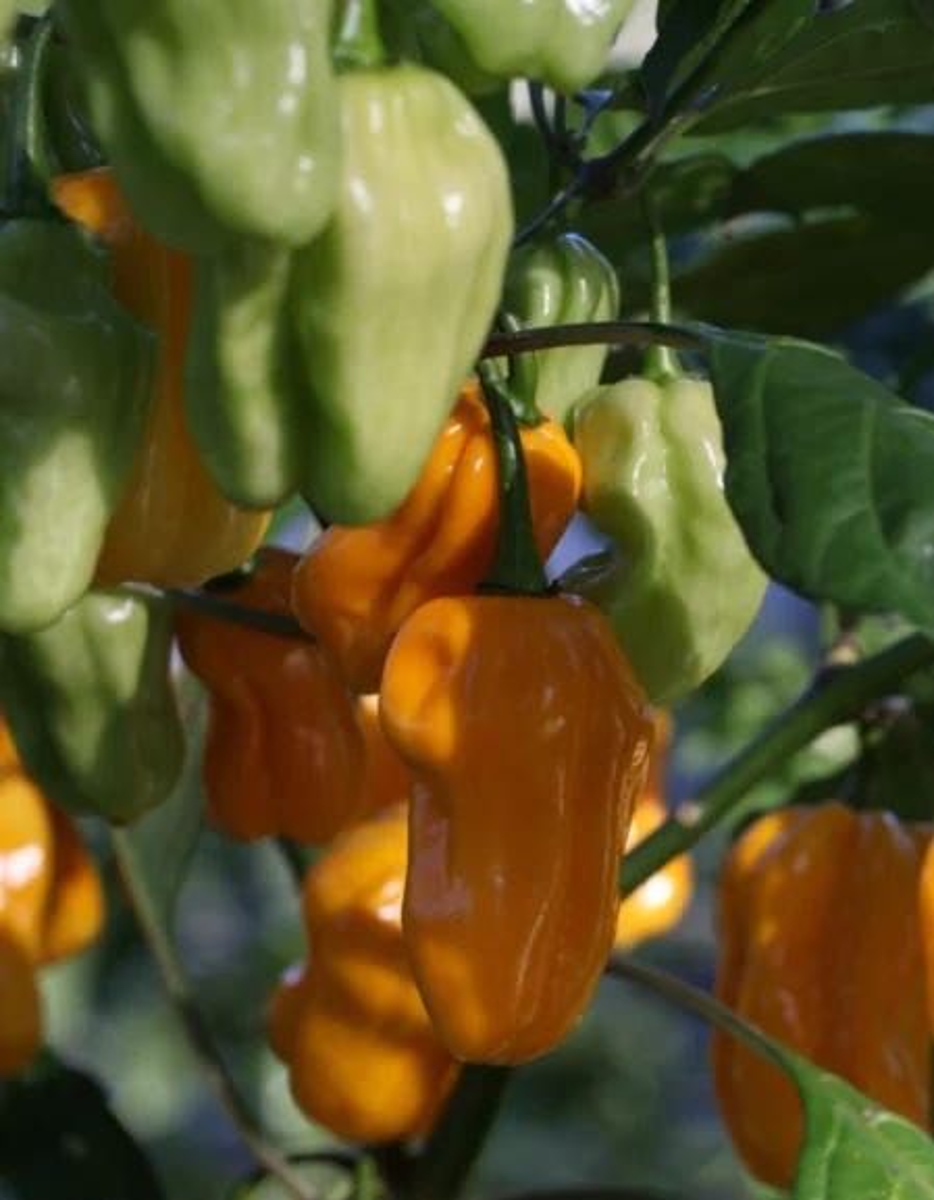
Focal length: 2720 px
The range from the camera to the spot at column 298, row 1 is 24 centimetres.
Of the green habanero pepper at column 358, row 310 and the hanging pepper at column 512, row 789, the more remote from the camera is the hanging pepper.
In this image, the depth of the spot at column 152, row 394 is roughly 28 centimetres.
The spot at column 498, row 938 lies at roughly 30 centimetres from the camera.
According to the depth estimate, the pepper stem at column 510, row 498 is 31 centimetres from the camera.
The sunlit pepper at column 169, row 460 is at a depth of 29 centimetres.
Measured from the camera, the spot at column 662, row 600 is 33 centimetres away.
